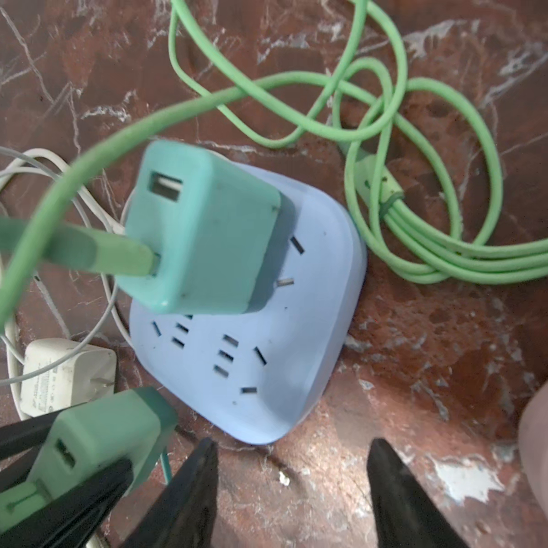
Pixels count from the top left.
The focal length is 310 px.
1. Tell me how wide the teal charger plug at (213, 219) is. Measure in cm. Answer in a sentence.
The estimated width of the teal charger plug at (213, 219) is 5.0cm.
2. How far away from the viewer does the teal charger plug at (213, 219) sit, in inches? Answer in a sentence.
Along the camera's viewing axis, the teal charger plug at (213, 219) is 3.0in out.
